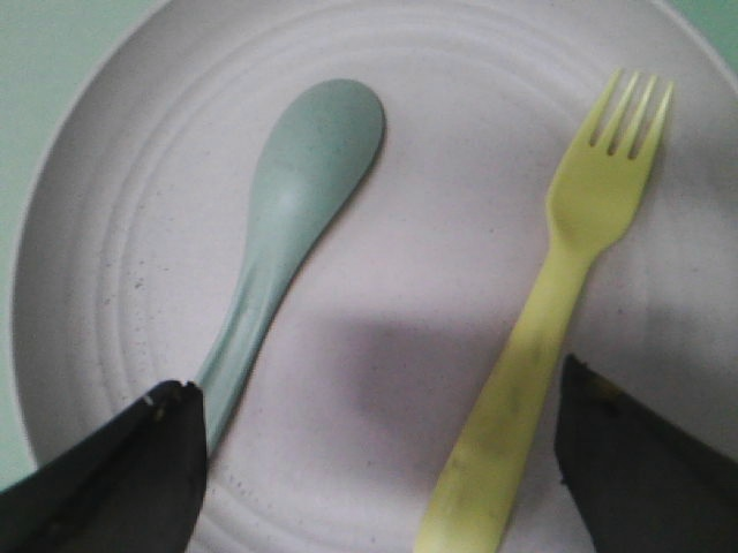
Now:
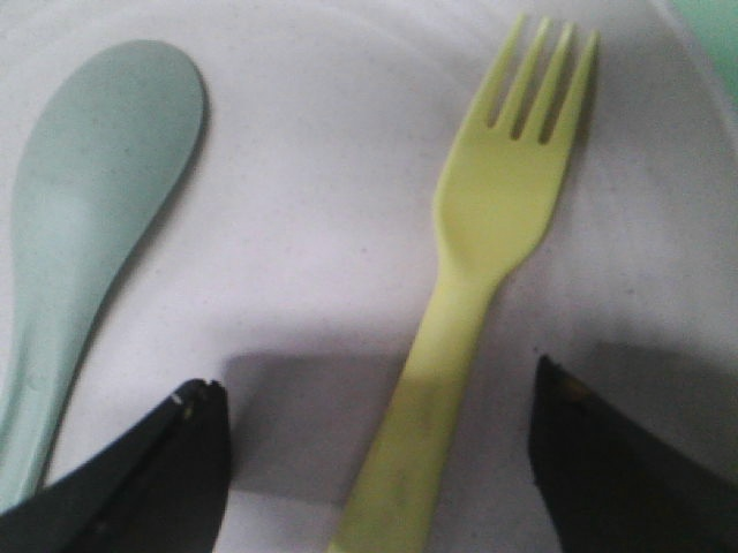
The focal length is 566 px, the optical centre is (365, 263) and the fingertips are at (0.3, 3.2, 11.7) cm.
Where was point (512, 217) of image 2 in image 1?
[606, 210]
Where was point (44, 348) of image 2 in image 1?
[262, 284]
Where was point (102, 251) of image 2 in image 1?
[312, 218]
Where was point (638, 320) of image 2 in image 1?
[700, 300]
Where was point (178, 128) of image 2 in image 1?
[367, 139]
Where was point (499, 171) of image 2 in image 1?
[598, 176]
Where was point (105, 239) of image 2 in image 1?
[315, 210]
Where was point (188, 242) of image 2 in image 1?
[364, 219]
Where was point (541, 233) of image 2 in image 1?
[628, 223]
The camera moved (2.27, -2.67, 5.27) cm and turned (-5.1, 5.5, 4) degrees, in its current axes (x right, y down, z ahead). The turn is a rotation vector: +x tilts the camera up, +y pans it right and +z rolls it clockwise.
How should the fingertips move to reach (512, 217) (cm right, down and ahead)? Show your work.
Same point in image 1: (606, 210)
Lens distortion: small
Without the rotation = (606, 210) rotated by (5.1, -5.5, -4) degrees = (541, 147)
Shift in y = 147 − 217 = -70 px
Pixels from centre = 147 − 263 = -116 px
Depth = (focal length × move down − pixels from centre × move ahead) ÷ shift = (566 × (-2.67) − (-116) × 5.27) ÷ (-70) = (-1511.22 − (-611.32)) ÷ (-70) = -899.9 ÷ (-70) = 12.9 cm
Right of the camera = (x − centre x) × depth ÷ focal length = (512 − 365) × 12.9 ÷ 566 = 3.4 cm
Down from the camera = (y − centre y) × depth ÷ focal length = (217 − 263) × 12.9 ÷ 566 = -1.0 cm
From the fingertips = (right, down, depth) − fingertips = (3.4, -1.0, 12.9) − (0.3, 3.2, 11.7) = (3.1, -4.2, 1.2) cm
Between the fingers? no
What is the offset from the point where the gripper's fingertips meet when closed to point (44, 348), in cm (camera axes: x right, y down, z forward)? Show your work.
Same point in image 1: (262, 284)
Lens distortion: small
Without the rotation = (262, 284) rotated by (5.1, -5.5, -4) degrees = (205, 243)
Shift in x = 205 − 44 = 161 px
Pixels from centre = 205 − 365 = -160 px
Depth = (focal length × move right − pixels from centre × move ahead) ÷ shift = (566 × 2.27 − (-160) × 5.27) ÷ 161 = (1284.82 − (-843.2)) ÷ 161 = 2128.02 ÷ 161 = 13.2 cm
Right of the camera = (x − centre x) × depth ÷ focal length = (44 − 365) × 13.2 ÷ 566 = -7.5 cm
Down from the camera = (y − centre y) × depth ÷ focal length = (348 − 263) × 13.2 ÷ 566 = 2.0 cm
From the fingertips = (right, down, depth) − fingertips = (-7.5, 2.0, 13.2) − (0.3, 3.2, 11.7) = (-7.8, -1.2, 1.5) cm
Between the fingers? no
